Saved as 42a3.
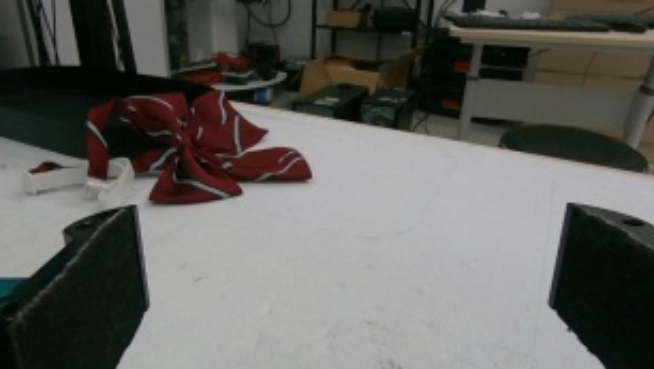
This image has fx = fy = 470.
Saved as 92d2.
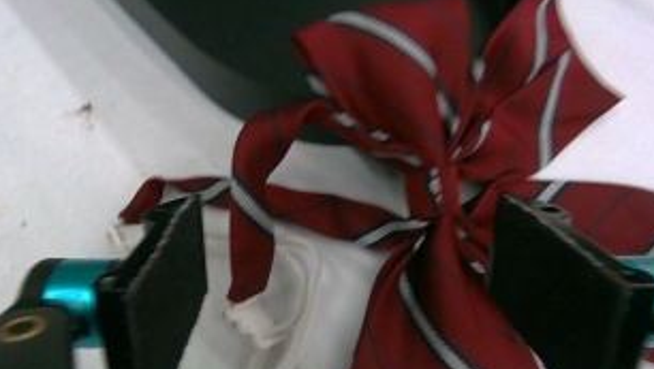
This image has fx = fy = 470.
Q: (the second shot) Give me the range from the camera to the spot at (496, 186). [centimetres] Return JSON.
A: {"estimate_cm": 16.3}
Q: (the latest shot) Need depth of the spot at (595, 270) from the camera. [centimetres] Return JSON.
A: {"estimate_cm": 7.3}
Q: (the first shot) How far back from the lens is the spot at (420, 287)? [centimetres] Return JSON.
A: {"estimate_cm": 22.4}
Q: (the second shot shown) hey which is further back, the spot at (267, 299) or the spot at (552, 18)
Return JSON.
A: {"estimate": "spot at (552, 18)"}
